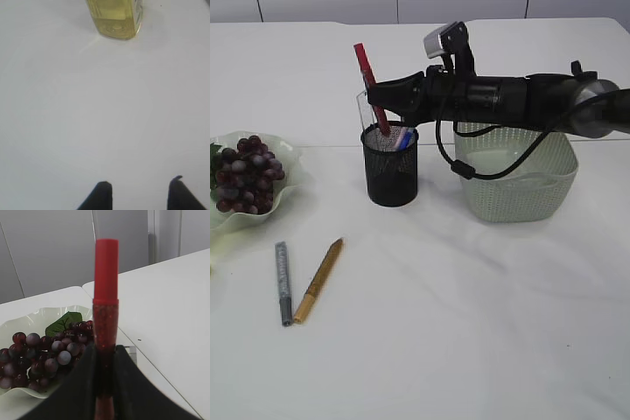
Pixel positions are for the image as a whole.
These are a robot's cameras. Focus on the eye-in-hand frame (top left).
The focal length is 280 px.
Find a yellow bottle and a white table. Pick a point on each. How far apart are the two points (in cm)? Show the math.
Yellow bottle: pixel (115, 17), depth ≈ 34.9 cm
White table: pixel (123, 114), depth ≈ 37.1 cm
Difference in the image plane ≈ 11.9 cm
Depth difference = 37.1 - 34.9 = 2.2 cm
Distance = √(difference in the image plane² + depth difference²) = √(11.9² + 2.2²) = 12.1 cm
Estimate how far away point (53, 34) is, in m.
0.397
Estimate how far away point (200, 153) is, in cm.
35.6
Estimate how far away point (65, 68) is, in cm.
38.7
